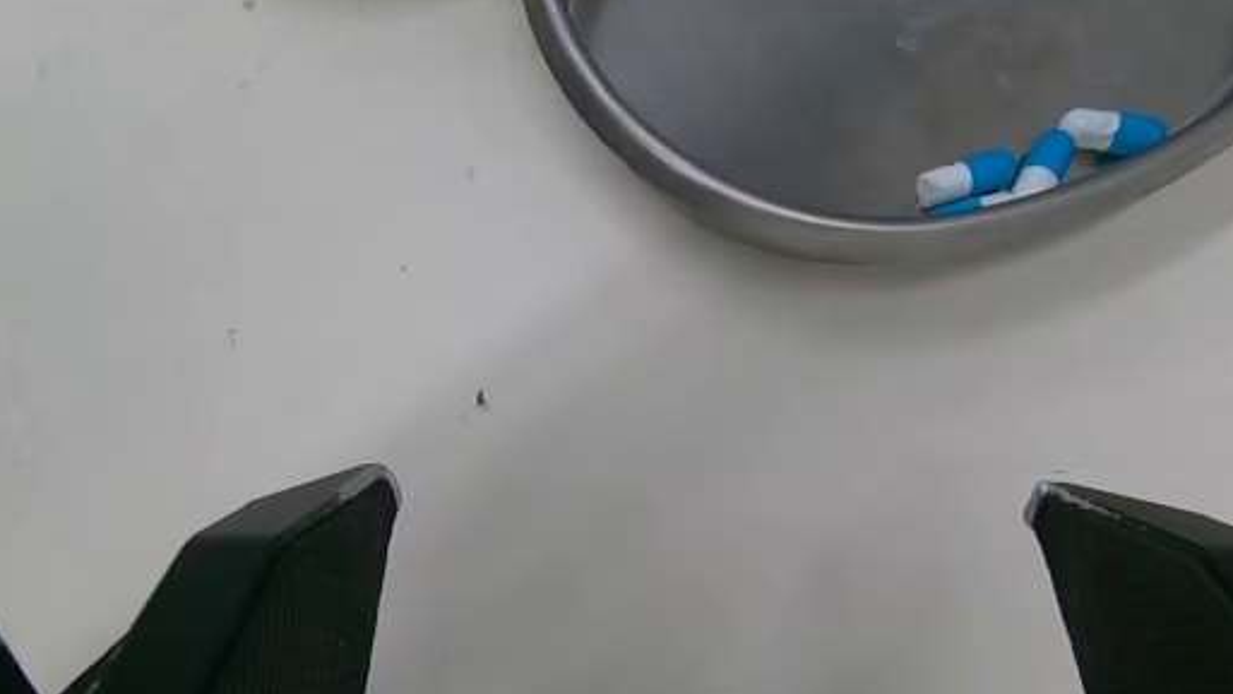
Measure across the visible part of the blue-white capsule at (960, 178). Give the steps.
True size ≈ 1.9 cm
Edge pixels: (916, 190), (1014, 165)
Size in the image = √((1014 − 916)² + (190 − 165)²) = 101 px
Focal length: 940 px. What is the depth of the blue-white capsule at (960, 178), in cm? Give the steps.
Distance = focal length × true size ÷ size in the image = 940 × 1.9 ÷ 101 = 17.7 cm
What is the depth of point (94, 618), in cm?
16.0
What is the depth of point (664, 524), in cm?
16.3
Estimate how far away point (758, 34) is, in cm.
18.6
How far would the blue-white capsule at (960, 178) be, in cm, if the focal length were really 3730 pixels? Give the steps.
Distance = focal length × true size ÷ size in the image = 3730 × 1.9 ÷ 101 = 70.2 cm
